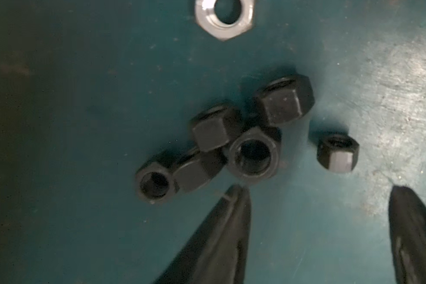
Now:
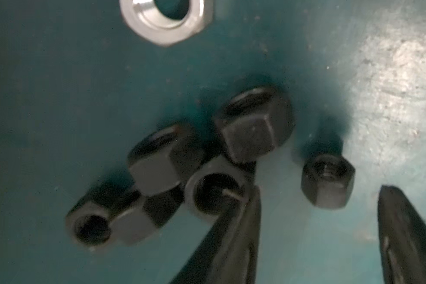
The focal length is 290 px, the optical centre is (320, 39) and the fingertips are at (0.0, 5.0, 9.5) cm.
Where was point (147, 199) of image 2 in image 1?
[203, 155]
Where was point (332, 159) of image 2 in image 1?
[341, 138]
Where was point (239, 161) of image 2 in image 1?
[273, 125]
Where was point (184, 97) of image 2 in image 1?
[229, 83]
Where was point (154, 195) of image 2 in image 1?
[209, 151]
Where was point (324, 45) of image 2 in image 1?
[336, 46]
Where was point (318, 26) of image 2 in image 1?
[332, 32]
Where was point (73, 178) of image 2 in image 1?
[140, 144]
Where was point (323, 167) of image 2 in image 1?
[334, 142]
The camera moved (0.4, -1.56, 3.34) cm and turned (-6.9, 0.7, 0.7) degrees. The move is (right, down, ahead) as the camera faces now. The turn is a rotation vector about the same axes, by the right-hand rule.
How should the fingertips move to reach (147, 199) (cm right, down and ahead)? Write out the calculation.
In image 1: (203, 155)
Lens distortion: small
Corrected for the turn = (203, 155) rotated by (6.9, -0.7, -0.7) degrees = (205, 118)
Shift in y = 118 − 199 = -81 px
Pixels from centre = 118 − 39 = 79 px
Depth = (focal length × move down − pixels from centre × move ahead) ÷ shift = (290 × (-1.56) − 79 × 3.34) ÷ (-81) = (-452.4 − 263.86) ÷ (-81) = -716.26 ÷ (-81) = 8.8 cm
Right of the camera ≈ -5.3 cm
Down from the camera ≈ 4.6 cm
Offset = (right, down, depth) − fingertips = (-5.3, 4.6, 8.8) − (0.0, 5.0, 9.5) = (-5.3, -0.4, -0.7) cm
Between the fingers? no
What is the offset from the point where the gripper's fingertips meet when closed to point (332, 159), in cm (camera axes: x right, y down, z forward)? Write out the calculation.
In image 1: (341, 138)
Lens distortion: small
Corrected for the turn = (341, 138) rotated by (6.9, -0.7, -0.7) degrees = (338, 100)
Shift in y = 100 − 159 = -59 px
Pixels from centre = 100 − 39 = 61 px
Depth = (focal length × move down − pixels from centre × move ahead) ÷ shift = (290 × (-1.56) − 61 × 3.34) ÷ (-59) = (-452.4 − 203.74) ÷ (-59) = -656.14 ÷ (-59) = 11.1 cm
Right of the camera ≈ 0.5 cm
Down from the camera ≈ 4.3 cm
Offset = (right, down, depth) − fingertips = (0.5, 4.3, 11.1) − (0.0, 5.0, 9.5) = (0.5, -0.7, 1.6) cm
Between the fingers? no
